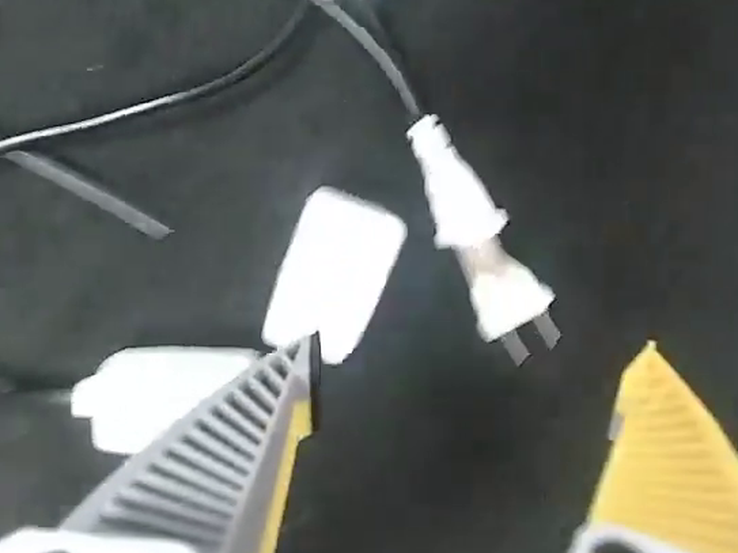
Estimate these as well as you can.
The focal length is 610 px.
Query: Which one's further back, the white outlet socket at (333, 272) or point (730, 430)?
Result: point (730, 430)
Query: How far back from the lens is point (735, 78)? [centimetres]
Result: 21.3 centimetres
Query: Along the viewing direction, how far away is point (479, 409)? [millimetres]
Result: 232 millimetres
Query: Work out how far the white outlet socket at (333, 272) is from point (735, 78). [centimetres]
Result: 15.4 centimetres
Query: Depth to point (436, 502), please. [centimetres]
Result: 23.8 centimetres
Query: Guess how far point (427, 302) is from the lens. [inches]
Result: 8.7 inches
